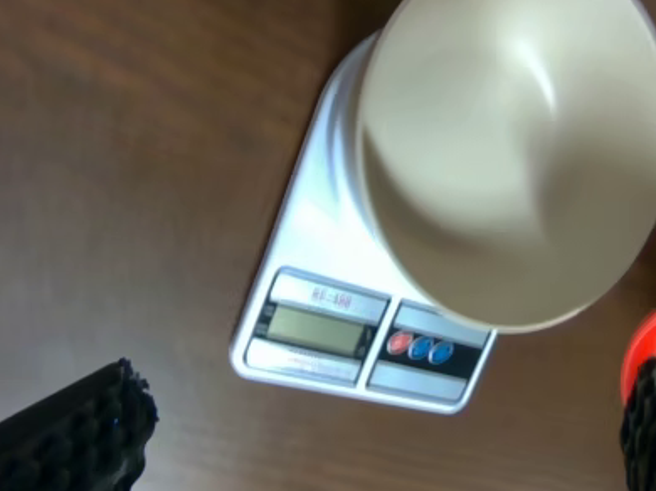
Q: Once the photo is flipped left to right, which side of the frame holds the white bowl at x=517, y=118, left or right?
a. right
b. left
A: b
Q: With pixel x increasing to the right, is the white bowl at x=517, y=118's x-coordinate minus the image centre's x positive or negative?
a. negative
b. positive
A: b
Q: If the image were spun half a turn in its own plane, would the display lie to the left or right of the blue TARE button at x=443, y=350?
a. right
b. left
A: a
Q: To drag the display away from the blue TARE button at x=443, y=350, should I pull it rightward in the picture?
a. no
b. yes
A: a
